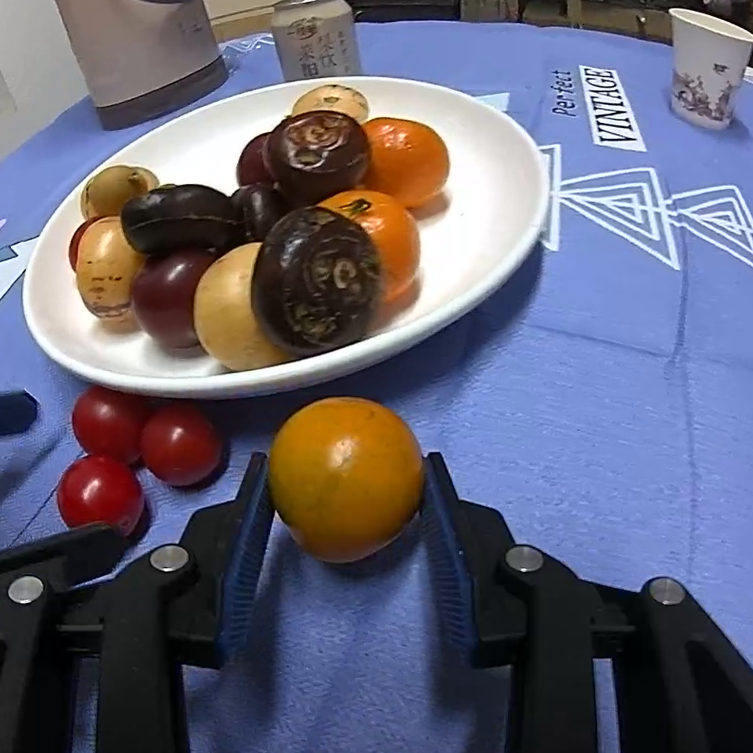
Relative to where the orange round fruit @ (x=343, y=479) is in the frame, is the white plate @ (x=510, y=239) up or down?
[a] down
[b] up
b
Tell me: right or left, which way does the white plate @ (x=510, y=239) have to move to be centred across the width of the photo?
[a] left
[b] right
a
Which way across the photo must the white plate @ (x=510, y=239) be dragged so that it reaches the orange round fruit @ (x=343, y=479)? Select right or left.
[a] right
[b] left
b
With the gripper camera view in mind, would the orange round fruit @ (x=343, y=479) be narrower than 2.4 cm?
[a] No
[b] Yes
a
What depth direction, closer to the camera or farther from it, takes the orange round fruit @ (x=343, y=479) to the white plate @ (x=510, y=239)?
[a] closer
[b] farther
b
